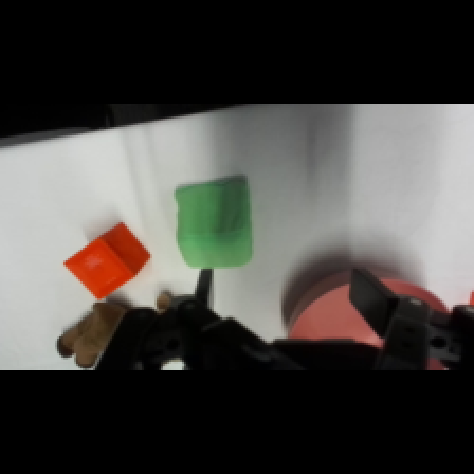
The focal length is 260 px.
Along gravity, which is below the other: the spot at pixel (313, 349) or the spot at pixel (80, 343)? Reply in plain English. The one that's lower is the spot at pixel (80, 343).
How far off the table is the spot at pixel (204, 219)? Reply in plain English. Measured up from the table, the spot at pixel (204, 219) is at 3.8 centimeters.
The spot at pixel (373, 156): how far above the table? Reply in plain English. Measured up from the table, the spot at pixel (373, 156) is at 0.0 centimeters.
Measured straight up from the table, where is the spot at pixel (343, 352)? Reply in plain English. Relative to the table, the height of the spot at pixel (343, 352) is 22.0 centimeters.
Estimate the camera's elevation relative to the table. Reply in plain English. The lens's height over the table is 28.7 centimeters.
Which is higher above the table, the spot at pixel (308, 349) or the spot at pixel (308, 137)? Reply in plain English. Of the spot at pixel (308, 349) and the spot at pixel (308, 137), the spot at pixel (308, 349) is higher.
